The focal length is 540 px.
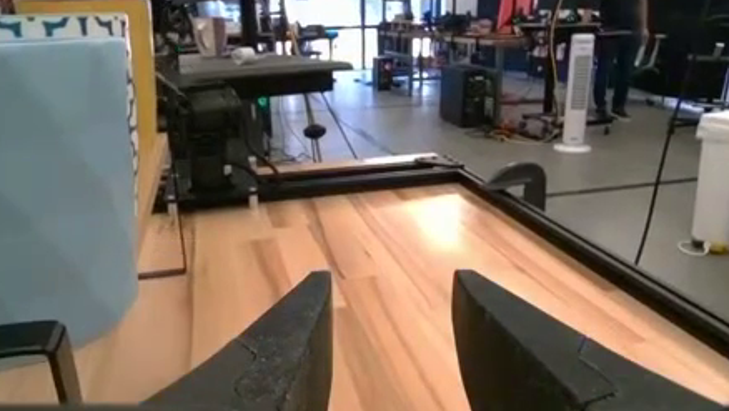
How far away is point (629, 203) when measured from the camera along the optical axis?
3228 mm

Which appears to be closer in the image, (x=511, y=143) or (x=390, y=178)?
(x=390, y=178)

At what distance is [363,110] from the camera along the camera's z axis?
5.220 meters

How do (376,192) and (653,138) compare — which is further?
(653,138)

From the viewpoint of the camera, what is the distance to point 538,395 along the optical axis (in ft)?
0.232

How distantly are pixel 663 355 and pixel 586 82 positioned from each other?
12.833 feet

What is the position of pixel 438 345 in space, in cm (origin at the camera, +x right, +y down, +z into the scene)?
(5.7, 10.7, 41.9)

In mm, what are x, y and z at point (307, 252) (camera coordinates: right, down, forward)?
(-63, 50, 586)

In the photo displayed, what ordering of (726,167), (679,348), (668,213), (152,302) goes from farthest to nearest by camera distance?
(668,213) > (726,167) > (152,302) > (679,348)

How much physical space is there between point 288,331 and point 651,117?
567.0cm

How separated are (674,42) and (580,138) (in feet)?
3.665

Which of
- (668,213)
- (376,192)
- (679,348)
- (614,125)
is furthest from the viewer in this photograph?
(614,125)

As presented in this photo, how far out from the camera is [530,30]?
4.071m

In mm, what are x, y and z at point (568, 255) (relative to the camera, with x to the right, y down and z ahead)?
(213, 52, 573)

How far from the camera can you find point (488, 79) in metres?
4.841

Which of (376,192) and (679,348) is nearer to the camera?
(679,348)

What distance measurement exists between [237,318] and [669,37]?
478.7 centimetres

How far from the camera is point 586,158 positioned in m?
4.096

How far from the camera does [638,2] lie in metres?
3.989

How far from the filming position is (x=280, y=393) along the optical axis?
61 millimetres

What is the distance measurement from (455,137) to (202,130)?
388.4 cm

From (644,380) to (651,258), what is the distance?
2896 mm

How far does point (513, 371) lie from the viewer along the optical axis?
0.256 ft
